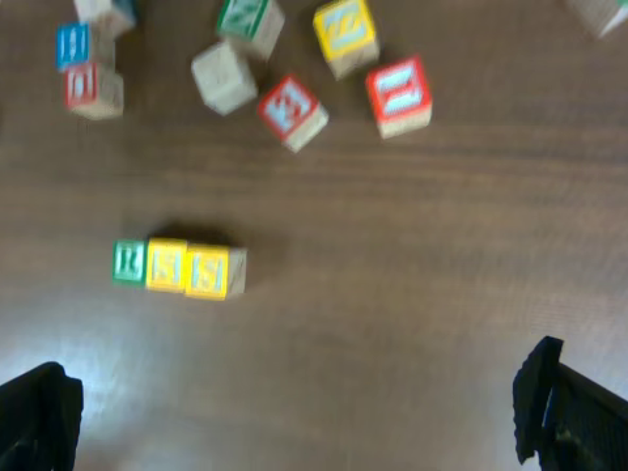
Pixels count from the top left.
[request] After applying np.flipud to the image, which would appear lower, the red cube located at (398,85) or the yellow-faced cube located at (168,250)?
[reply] the red cube
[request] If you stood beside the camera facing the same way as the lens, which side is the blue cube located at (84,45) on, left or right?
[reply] left
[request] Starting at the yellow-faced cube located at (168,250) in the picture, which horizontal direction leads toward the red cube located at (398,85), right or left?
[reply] right
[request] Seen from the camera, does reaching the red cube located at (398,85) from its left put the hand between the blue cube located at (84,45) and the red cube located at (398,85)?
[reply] yes
